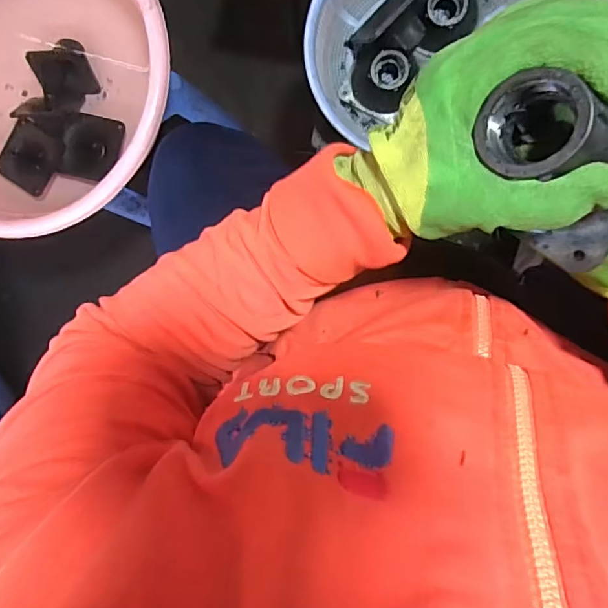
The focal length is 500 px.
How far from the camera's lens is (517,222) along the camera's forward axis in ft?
0.713

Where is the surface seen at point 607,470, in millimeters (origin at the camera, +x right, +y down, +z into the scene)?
(119, 65, 216)

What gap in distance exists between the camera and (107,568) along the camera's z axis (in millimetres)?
162

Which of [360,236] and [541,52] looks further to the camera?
[360,236]

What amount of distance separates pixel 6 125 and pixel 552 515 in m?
0.842

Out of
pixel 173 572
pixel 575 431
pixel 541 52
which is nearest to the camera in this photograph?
pixel 173 572

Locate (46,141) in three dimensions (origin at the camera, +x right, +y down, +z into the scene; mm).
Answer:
(-380, -240, 696)

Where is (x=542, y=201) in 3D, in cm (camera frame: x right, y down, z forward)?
(9.7, -4.3, 21.0)

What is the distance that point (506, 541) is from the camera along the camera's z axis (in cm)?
18.3

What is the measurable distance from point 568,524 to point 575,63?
6.83 inches

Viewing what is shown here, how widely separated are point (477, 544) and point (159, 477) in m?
0.114

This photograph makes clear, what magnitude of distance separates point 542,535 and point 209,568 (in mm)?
112

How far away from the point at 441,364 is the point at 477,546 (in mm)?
82

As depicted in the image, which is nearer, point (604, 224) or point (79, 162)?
point (604, 224)

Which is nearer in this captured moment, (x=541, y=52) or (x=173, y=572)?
(x=173, y=572)

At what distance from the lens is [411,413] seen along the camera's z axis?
0.727 feet

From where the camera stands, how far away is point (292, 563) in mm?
167

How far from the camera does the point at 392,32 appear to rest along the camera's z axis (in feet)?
1.860

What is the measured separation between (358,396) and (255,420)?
1.78 inches

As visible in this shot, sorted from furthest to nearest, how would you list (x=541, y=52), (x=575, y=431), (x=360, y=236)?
(x=360, y=236) → (x=575, y=431) → (x=541, y=52)

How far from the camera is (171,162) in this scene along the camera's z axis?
57.3 cm

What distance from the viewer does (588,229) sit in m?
0.237

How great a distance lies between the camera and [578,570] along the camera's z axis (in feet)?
0.574
